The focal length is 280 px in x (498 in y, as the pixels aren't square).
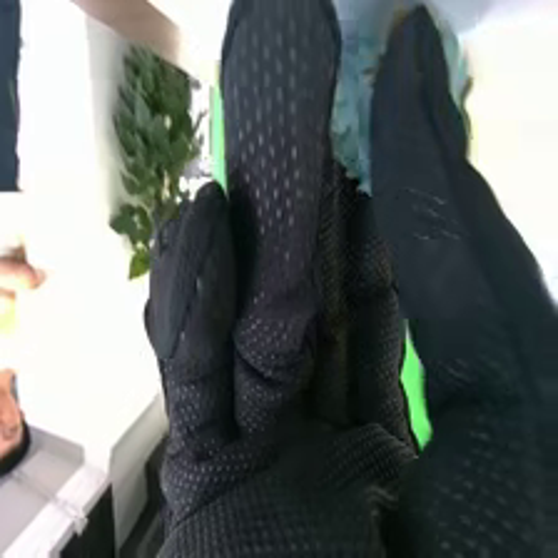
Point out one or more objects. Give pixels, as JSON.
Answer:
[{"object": "leafy plant", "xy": [155, 138]}]

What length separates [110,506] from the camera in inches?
106.26

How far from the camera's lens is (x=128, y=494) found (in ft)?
9.119
